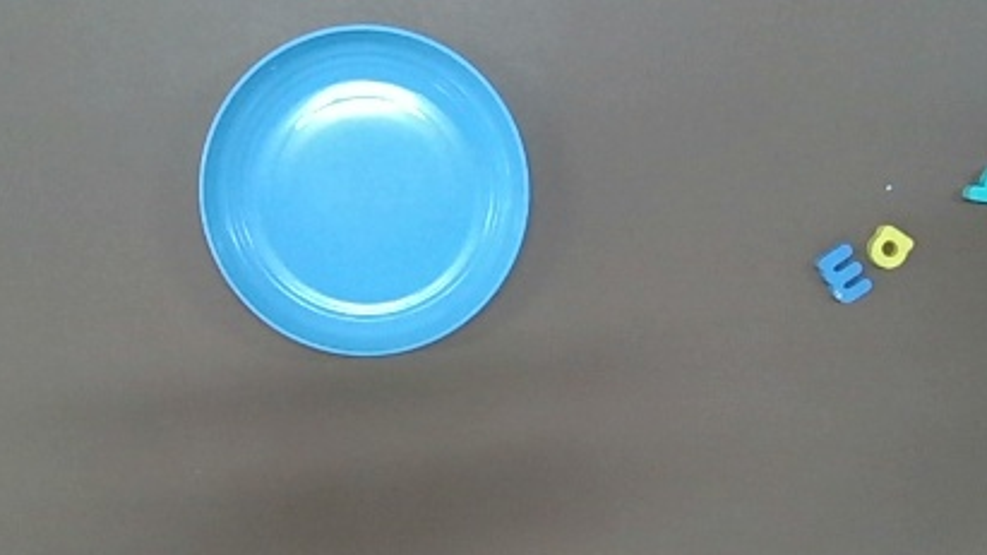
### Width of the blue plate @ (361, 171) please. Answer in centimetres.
19.6 centimetres

